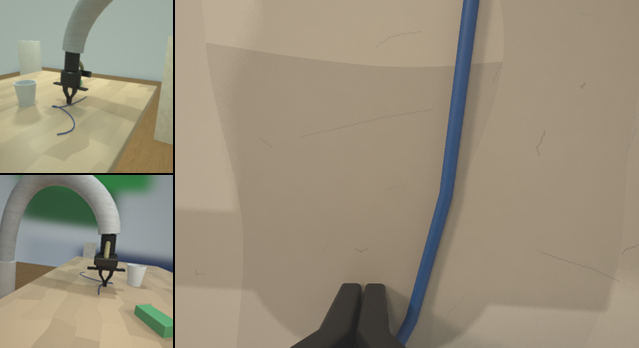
Distance of the spot at x=594, y=336 from the lens?
A) 0.099 metres B) 0.048 metres
A) 0.099 metres
The spot at x=417, y=308 is how far from the camera?
A) 0.042 metres B) 0.095 metres C) 0.063 metres D) 0.142 metres
B) 0.095 metres
What distance separates the spot at x=634, y=166 from the spot at x=594, y=336?
A) 0.134 metres B) 0.031 metres C) 0.050 metres D) 0.082 metres
C) 0.050 metres
What is the depth value of the spot at x=410, y=35?
A) 0.080 metres B) 0.039 metres C) 0.164 metres D) 0.019 metres
A) 0.080 metres
